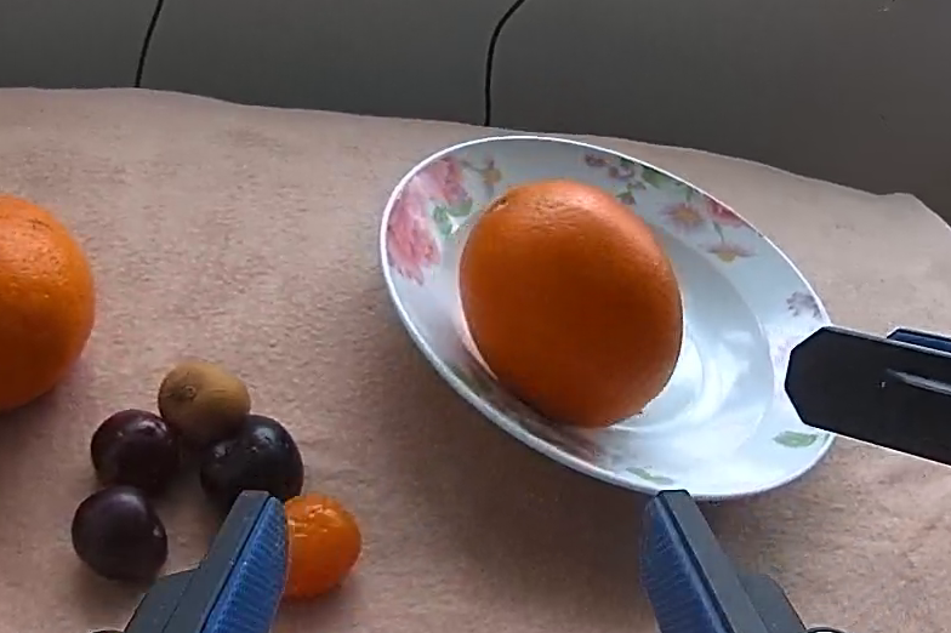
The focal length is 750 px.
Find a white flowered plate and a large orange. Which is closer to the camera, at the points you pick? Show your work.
White flowered plate: at (718, 434), depth ≈ 24.2 cm
Large orange: at (570, 291), depth ≈ 20.2 cm
Depths: 20.2 < 24.2
Closer: large orange
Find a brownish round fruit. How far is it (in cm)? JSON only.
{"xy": [206, 401], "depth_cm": 19.0}
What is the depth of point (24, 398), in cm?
17.9
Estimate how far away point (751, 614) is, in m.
0.081
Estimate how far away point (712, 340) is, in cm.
28.9
